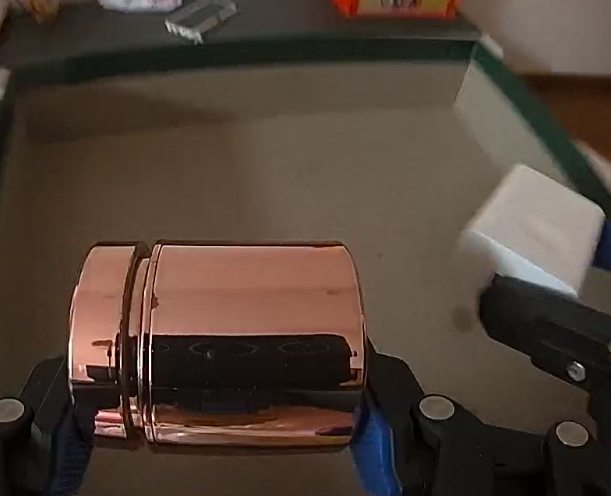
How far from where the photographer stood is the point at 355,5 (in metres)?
1.008

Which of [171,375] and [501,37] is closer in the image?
[171,375]

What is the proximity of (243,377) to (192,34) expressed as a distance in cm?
94.5

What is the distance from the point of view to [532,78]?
66.57 inches

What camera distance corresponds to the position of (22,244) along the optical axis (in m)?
0.184

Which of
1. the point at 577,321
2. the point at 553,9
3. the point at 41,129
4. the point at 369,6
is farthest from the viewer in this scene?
the point at 553,9

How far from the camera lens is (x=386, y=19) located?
104.0cm

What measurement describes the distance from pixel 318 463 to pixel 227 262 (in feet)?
0.373

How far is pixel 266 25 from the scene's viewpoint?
950 mm

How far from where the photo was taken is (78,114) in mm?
224

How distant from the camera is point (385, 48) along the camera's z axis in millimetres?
257

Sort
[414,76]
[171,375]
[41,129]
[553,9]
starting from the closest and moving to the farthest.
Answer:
[171,375], [41,129], [414,76], [553,9]

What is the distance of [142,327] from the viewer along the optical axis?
0.074 meters

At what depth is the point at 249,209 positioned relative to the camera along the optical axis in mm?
232

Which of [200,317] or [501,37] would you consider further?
[501,37]

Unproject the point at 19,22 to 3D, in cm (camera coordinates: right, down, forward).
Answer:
(-63.3, -50.6, 85.6)

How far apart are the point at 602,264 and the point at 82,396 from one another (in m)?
0.164

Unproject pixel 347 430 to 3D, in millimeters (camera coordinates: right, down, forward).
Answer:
(9, 33, 83)

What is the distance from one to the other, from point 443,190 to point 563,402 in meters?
0.131

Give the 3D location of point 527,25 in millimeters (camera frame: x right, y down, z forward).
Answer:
(839, -759, 1473)

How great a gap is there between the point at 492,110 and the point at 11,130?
0.268m

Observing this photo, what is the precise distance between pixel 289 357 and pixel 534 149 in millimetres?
222

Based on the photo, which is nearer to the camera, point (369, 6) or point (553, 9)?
point (369, 6)
